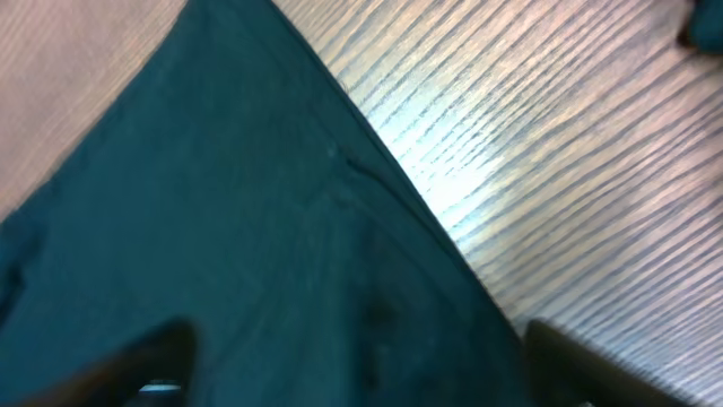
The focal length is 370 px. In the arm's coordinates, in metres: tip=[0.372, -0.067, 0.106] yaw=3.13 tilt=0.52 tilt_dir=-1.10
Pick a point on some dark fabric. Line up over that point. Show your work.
Dark fabric: pixel (229, 214)
Where the gripper would land: (411, 269)
Error right in the image ≈ -0.118 m
Error up in the image ≈ 0.031 m
Image right, in the arm's axes = (cos(yaw), sin(yaw)) = (cos(3.13), sin(3.13)) = (-1.000, 0.012)
Image up, in the arm's axes = (-sin(yaw), cos(yaw)) = (-0.012, -1.000)
Move = error right * image right + error up * image up = -0.118 * (-1.000, 0.012) + 0.031 * (-0.012, -1.000) = (0.118, -0.032) m
Goal = tip + move = (0.372, -0.067) + (0.118, -0.032) = (0.490, -0.099) m
Length of the move = sqrt(0.118^2 + (-0.032)^2) = 0.122 m
Lined up already (within 0.02 m)? 0.122 >= 0.02, so no
